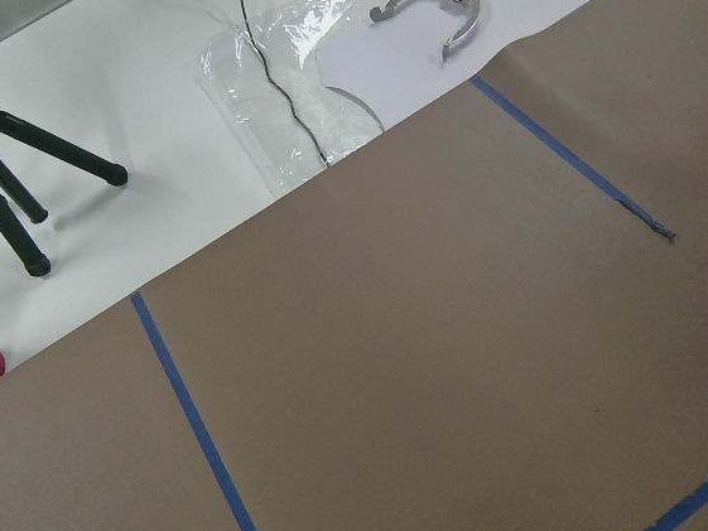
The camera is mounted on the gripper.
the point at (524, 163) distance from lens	21.5 inches
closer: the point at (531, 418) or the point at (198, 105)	the point at (531, 418)
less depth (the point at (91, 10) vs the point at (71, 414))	the point at (71, 414)
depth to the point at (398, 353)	18.9 inches
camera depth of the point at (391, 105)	29.4 inches
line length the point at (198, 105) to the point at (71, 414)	18.5 inches
